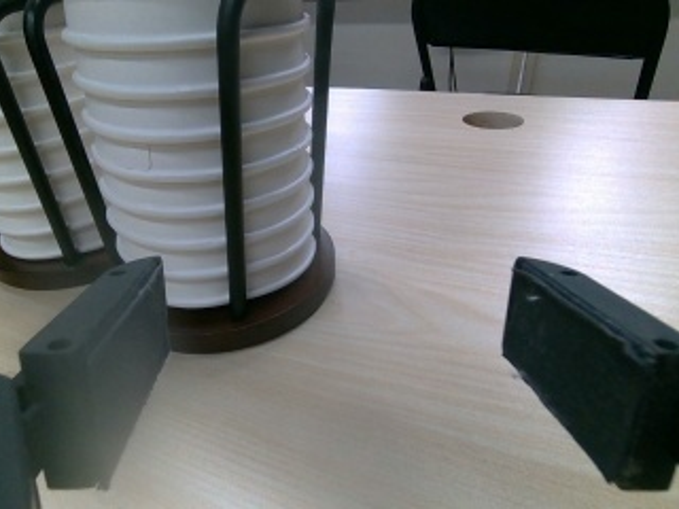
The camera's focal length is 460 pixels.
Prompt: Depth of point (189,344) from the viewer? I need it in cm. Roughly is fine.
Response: 18 centimeters.

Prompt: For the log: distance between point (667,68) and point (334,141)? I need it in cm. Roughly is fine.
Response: 134 centimeters.

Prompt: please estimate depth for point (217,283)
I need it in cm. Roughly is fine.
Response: 18 centimeters.

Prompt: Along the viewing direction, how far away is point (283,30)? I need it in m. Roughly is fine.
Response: 0.15 meters.

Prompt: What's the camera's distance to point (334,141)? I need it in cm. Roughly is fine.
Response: 38 centimeters.

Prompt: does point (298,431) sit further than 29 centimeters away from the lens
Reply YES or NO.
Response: NO.

